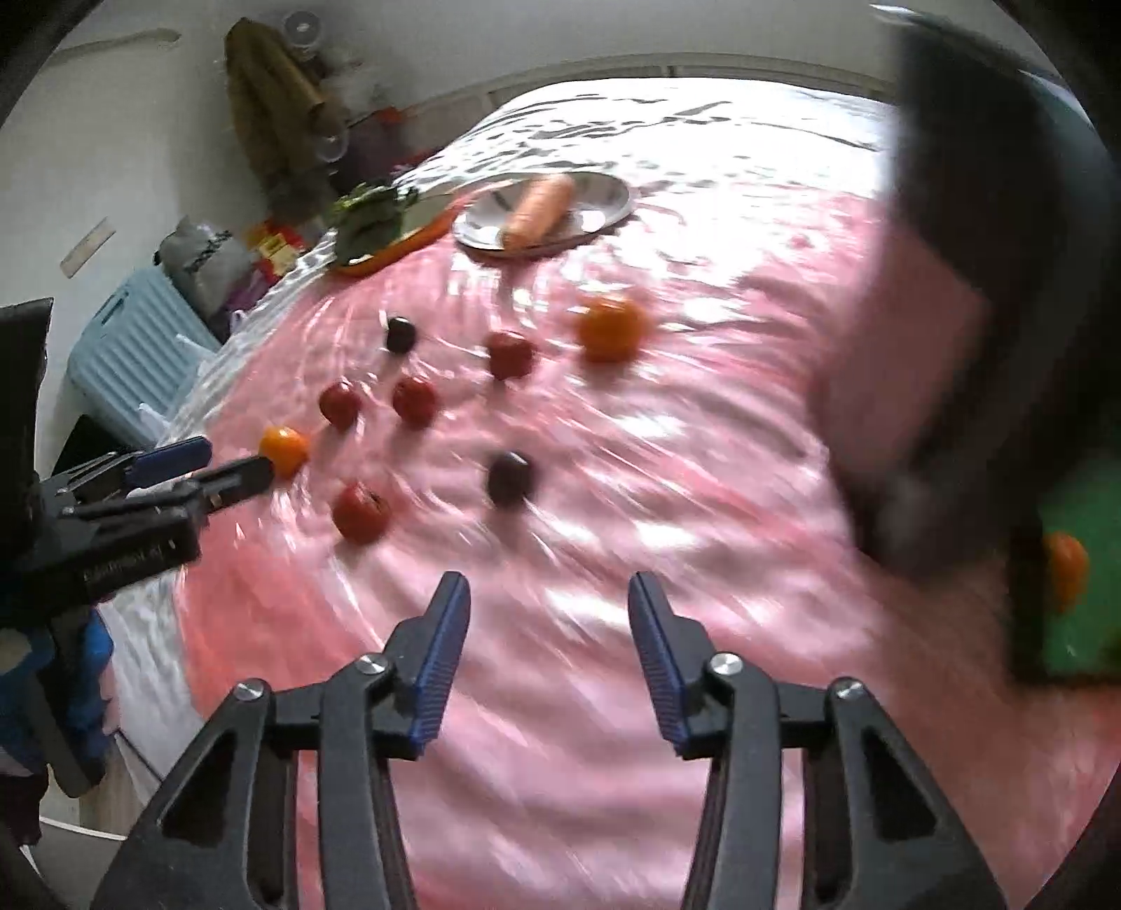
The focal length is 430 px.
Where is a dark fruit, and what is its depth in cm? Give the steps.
Position in the image: (510, 477)
Edges: (506, 511), (516, 450)
Apparent span = sqrt((516 - 506)**2 + (511 - 450)**2) = 62 px
Real span ~ 3.1 cm
Distance = focal length * real span / apparent span = 430 * 3.1 / 62 = 21.5 cm
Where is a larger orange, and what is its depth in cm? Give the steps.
Position in the image: (610, 328)
Edges: (575, 331), (647, 331)
Apparent span = 647 - 575 = 72 px
Real span ~ 4.4 cm
Distance = focal length * real span / apparent span = 430 * 4.4 / 72 = 26.3 cm
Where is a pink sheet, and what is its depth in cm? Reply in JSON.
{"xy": [631, 489], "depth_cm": 20.2}
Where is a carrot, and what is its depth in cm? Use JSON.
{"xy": [537, 209], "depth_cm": 34.3}
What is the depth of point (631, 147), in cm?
46.5
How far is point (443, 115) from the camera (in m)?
1.513
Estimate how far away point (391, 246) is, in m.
0.410
